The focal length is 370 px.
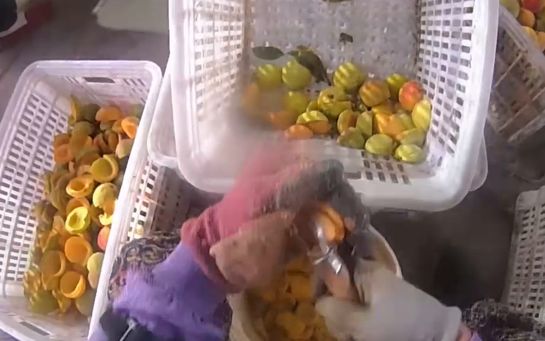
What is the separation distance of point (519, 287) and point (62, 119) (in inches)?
43.85

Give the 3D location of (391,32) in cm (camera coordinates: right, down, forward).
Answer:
(21.2, -24.6, 59.5)

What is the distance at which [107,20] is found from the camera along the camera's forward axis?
1.007 meters

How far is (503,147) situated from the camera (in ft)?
2.502

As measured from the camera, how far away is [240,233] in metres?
0.261

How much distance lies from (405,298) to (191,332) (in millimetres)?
174

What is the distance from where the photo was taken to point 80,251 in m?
0.607

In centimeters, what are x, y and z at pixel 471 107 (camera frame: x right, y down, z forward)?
(23.0, -7.5, 37.2)

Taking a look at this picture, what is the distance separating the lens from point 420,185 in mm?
438

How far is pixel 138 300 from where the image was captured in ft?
0.830

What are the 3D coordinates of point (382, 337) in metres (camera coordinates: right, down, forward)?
(0.088, 0.129, 0.256)

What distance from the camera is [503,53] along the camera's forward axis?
25.15 inches

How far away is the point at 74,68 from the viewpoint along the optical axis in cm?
60.0

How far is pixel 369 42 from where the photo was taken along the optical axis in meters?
0.609
